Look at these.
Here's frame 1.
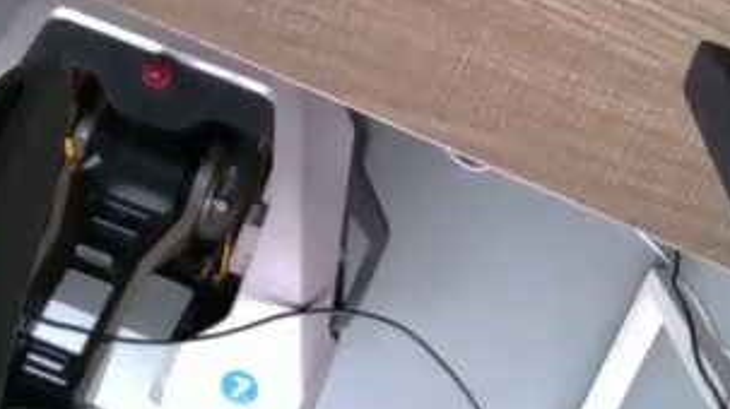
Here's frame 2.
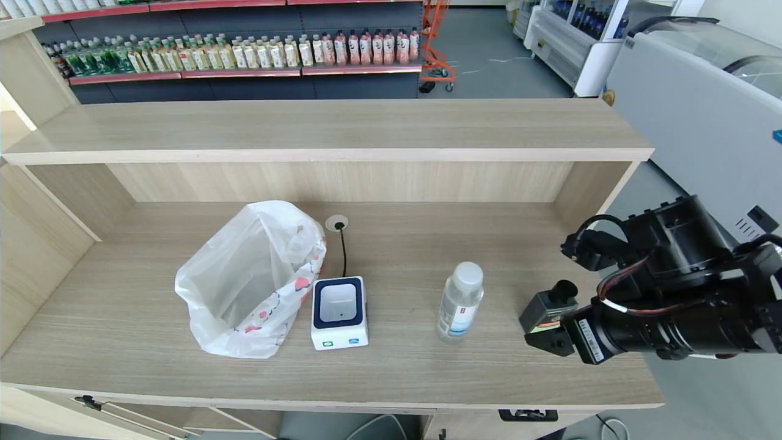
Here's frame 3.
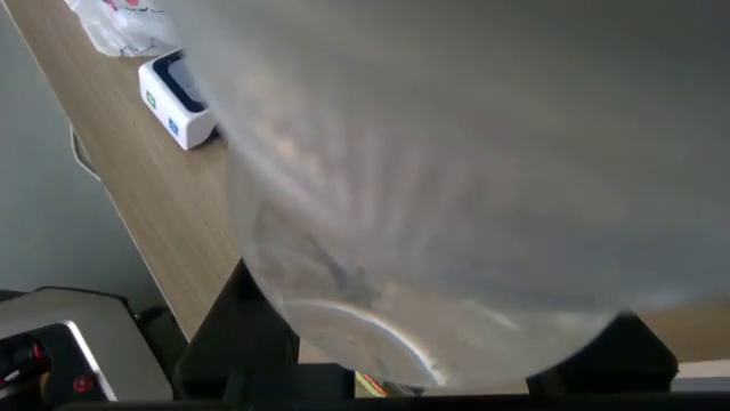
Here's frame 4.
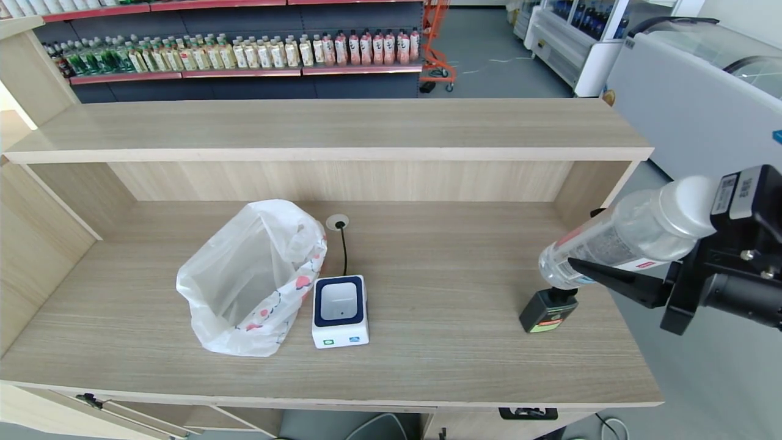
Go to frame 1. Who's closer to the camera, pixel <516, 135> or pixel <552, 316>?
The nearer one is pixel <516, 135>.
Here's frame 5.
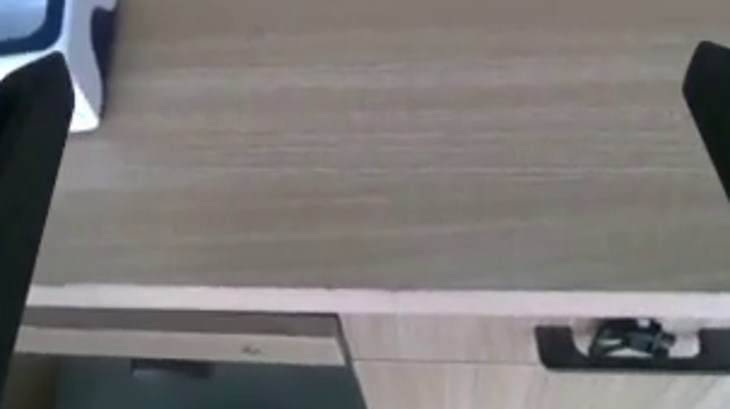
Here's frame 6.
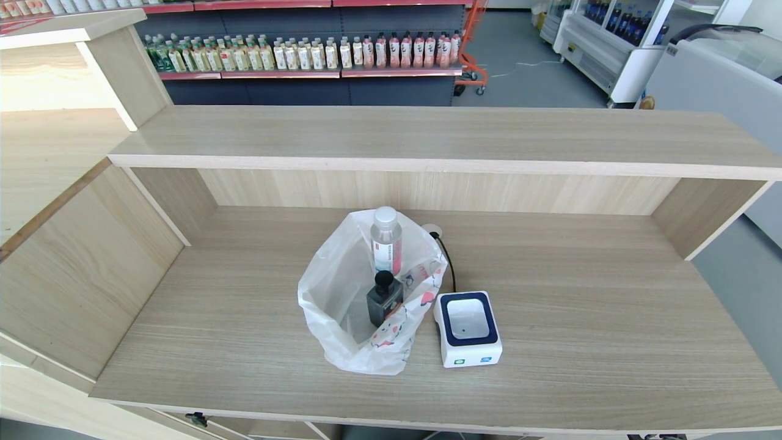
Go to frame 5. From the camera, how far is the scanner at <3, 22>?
Close to 415 millimeters.
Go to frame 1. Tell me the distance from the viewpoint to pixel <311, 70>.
About 293 millimeters.
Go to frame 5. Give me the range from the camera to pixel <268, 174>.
Roughly 425 millimeters.
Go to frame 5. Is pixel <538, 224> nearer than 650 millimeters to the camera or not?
yes
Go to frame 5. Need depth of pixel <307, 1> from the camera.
The camera is 485 millimeters from pixel <307, 1>.
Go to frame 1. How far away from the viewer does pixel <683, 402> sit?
The camera is 1135 millimeters from pixel <683, 402>.
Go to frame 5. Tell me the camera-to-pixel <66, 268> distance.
Looks like 405 millimeters.
